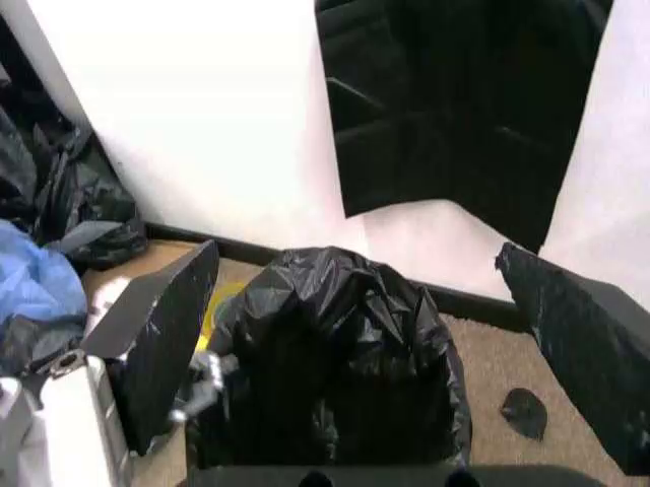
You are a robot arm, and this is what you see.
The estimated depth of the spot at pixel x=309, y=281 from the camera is 14.2 in.
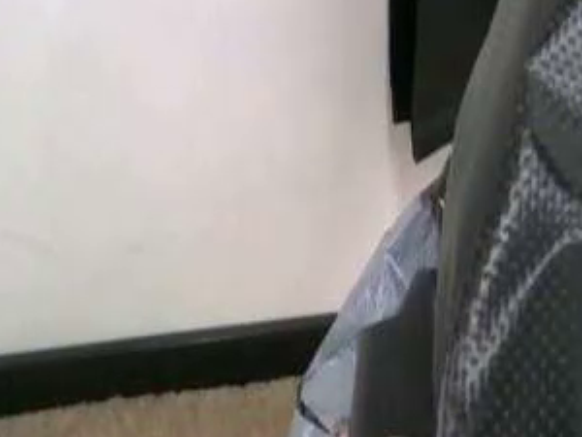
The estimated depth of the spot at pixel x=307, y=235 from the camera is 20.1 in.
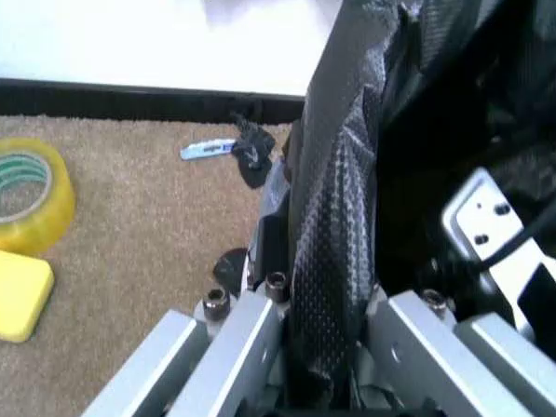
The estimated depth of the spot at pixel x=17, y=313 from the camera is 12.8 in.
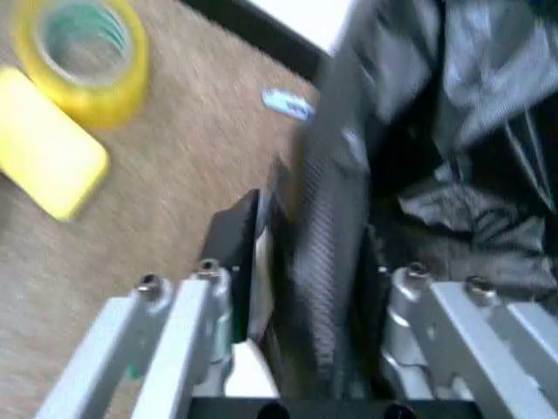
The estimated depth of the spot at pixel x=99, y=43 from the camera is 13.3 in.
